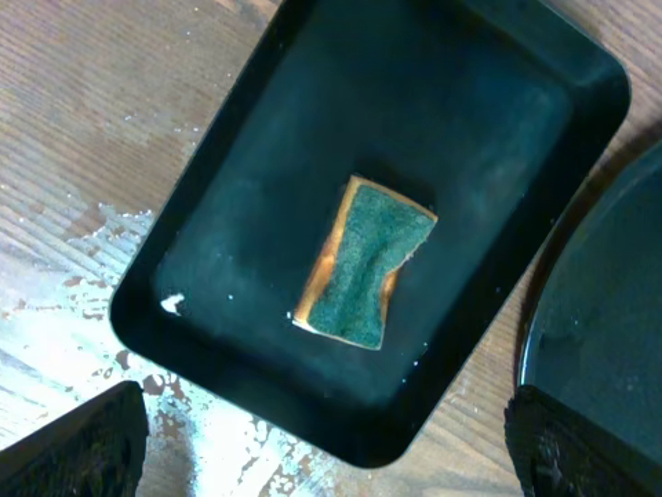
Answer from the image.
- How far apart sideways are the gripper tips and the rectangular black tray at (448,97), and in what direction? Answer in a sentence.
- The arm's lateral step to align the jaws with the rectangular black tray is 7.4 centimetres right.
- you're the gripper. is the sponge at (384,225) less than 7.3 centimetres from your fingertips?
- No.
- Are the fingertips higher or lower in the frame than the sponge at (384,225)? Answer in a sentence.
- The fingertips are lower in the frame.
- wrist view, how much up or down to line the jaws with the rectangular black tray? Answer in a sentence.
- The up/down offset of the rectangular black tray from the tool axis, in the tool frame, is 3.5 centimetres up.
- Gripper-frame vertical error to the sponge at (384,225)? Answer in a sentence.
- The up/down offset of the sponge at (384,225) from the tool axis, in the tool frame, is 2.7 centimetres down.
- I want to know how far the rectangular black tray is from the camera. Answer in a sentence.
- The depth of the rectangular black tray is 27.3 centimetres.
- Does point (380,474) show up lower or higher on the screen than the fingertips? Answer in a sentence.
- Point (380,474) is lower in the image.
